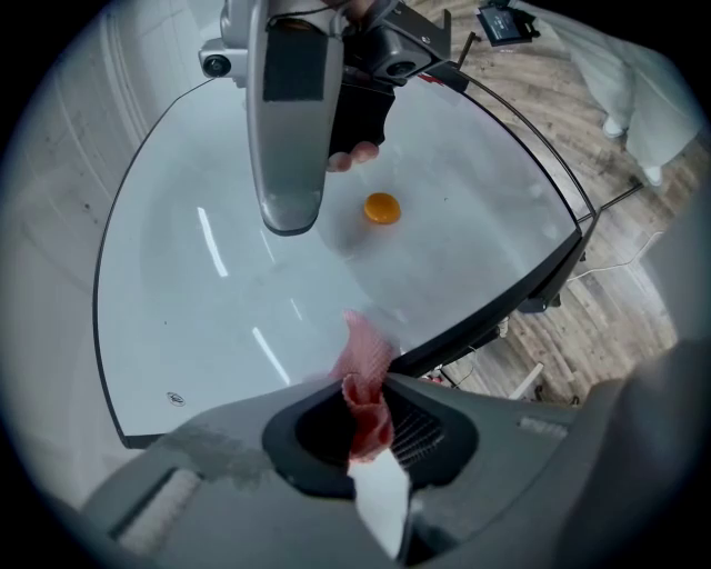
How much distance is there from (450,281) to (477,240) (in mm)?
58

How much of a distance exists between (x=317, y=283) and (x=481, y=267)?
0.488 feet

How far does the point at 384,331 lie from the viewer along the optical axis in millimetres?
133

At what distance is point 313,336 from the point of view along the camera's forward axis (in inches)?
4.97

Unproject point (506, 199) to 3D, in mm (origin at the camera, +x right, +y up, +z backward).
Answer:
(189, 115, -161)

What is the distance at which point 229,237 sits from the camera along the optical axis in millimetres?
143

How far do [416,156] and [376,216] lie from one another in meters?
0.118

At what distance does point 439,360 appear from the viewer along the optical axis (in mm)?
121

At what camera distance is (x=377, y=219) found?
13.7cm

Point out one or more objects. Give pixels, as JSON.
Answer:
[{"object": "cloth", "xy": [368, 383]}]

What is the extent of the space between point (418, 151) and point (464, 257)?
0.149 meters

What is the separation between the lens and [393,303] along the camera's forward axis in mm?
128

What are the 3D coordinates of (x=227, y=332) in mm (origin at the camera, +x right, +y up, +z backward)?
(-120, -41, -126)

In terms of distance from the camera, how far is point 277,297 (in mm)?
130

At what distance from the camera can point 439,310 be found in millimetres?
127
